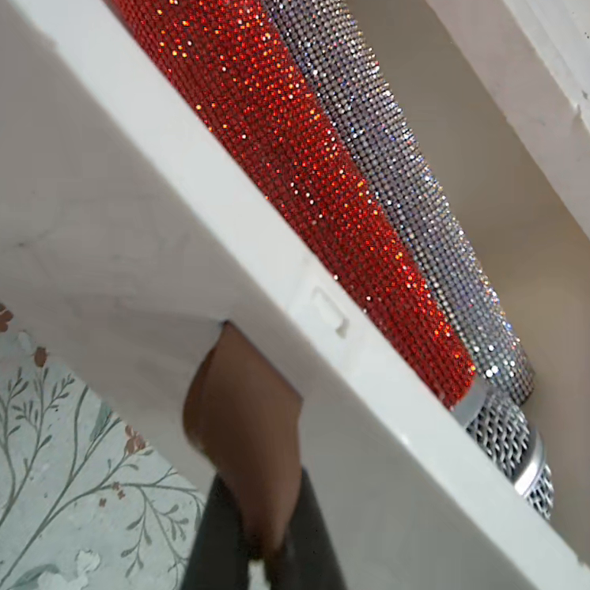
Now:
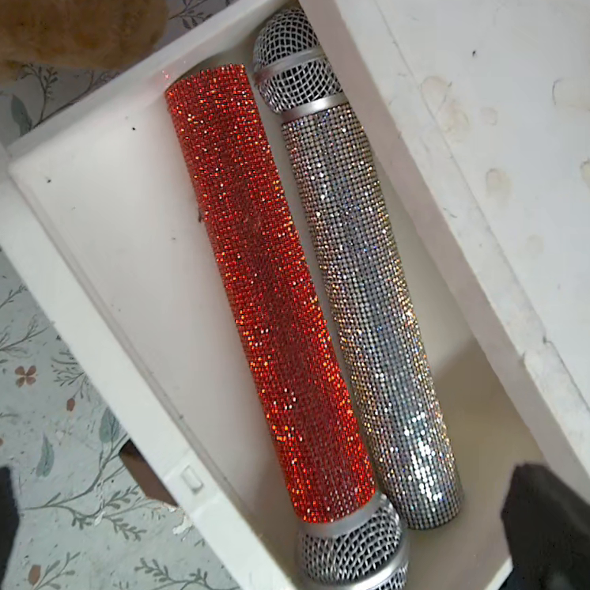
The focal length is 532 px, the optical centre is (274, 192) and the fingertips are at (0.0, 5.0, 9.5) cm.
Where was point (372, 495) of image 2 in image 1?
[472, 367]
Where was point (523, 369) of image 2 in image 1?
[578, 129]
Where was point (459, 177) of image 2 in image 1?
out of view
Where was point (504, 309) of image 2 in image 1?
[548, 60]
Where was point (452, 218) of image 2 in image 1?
out of view
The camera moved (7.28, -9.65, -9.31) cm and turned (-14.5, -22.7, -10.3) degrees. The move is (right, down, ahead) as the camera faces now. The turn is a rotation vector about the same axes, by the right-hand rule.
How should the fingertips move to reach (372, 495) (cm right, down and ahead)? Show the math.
Match in image 1: (472, 367)
Lens distortion: small
With the camera's turn undone = (472, 367) rotated by (14.5, 22.7, 10.3) degrees = (712, 310)
Shift in x = 712 - 372 = 340 px
Pixels from centre = 712 - 274 = 438 px
Depth = (focal length · move right - pixels from centre · move ahead) / shift = (532 · 7.28 - 438 · (-9.31)) / 340 = (3872.96 - (-4077.78)) / 340 = 7950.74 / 340 = 23.4 cm
Right of the camera ≈ 4.4 cm
Down from the camera ≈ 12.5 cm
From the fingertips = (right, down, depth) - fingertips = (4.4, 12.5, 23.4) - (0.0, 5.0, 9.5) = (4.4, 7.5, 13.9) cm
Between the fingers? no
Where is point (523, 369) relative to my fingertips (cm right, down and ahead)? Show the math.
Match in image 1: (578, 129)
Lens distortion: small
With the camera's turn undone = (578, 129) rotated by (14.5, 22.7, 10.3) degrees = (1034, 34)
Shift in x = 1034 - 523 = 511 px
Pixels from centre = 1034 - 274 = 760 px
Depth = (focal length · move right - pixels from centre · move ahead) / shift = (532 · 7.28 - 760 · (-9.31)) / 511 = (3872.96 - (-7075.6)) / 511 = 10948.56 / 511 = 21.4 cm
Right of the camera ≈ 10.1 cm
Down from the camera ≈ 6.8 cm
From the fingertips = (right, down, depth) - fingertips = (10.1, 6.8, 21.4) - (0.0, 5.0, 9.5) = (10.1, 1.8, 11.9) cm
Between the fingers? no
